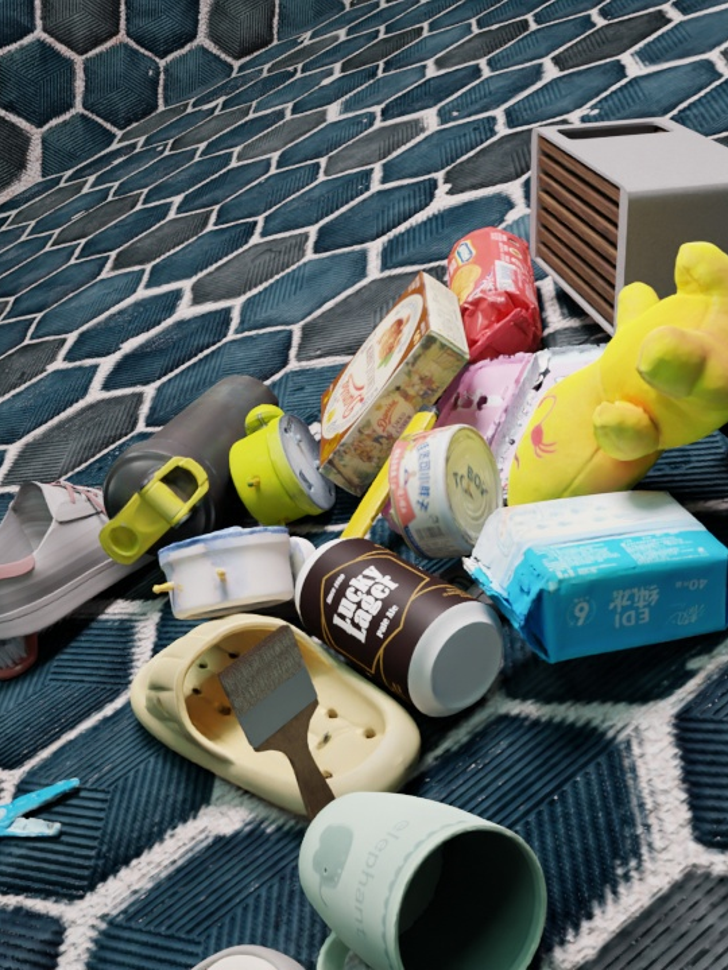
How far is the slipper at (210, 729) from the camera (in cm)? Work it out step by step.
Edge pixels: (163, 649), (398, 788)
Physical size parallel to the image plane ≈ 16.8 cm
Size in the image = √((398 − 163)² + (788 − 649)²) = 273 px
Focal length ≈ 1240 px
Depth = focal length × physical size / size in the image = 1240 × 16.8 / 273 = 76.3 cm
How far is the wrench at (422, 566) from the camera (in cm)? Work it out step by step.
Edge pixels: (195, 615), (489, 598)
Physical size parallel to the image plane ≈ 20.1 cm
Size in the image = √((489 − 195)² + (615 − 598)²) = 294 px
Depth = focal length × physical size / size in the image = 1240 × 20.1 / 294 = 84.8 cm
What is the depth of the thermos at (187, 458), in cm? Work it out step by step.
Edge pixels: (100, 532), (276, 401)
Physical size parallel to the image plane ≈ 17.9 cm
Size in the image = √((276 − 100)² + (532 − 401)²) = 219 px
Depth = focal length × physical size / size in the image = 1240 × 17.9 / 219 = 101.4 cm
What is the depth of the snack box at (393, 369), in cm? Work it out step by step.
Edge pixels: (455, 298), (320, 470)
Physical size parallel to the image plane ≈ 17.3 cm
Size in the image = √((455 − 320)² + (470 − 298)²) = 219 px
Depth = focal length × physical size / size in the image = 1240 × 17.3 / 219 = 98.0 cm
